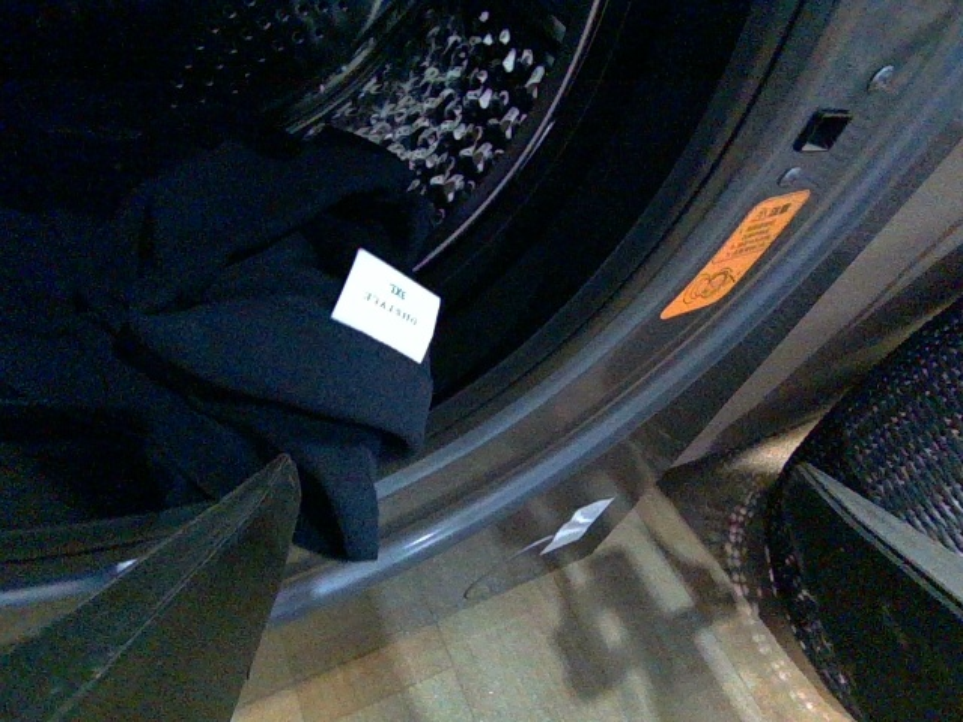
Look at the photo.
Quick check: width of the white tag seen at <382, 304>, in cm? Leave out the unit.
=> 3.7
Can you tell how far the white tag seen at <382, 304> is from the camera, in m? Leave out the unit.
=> 0.212
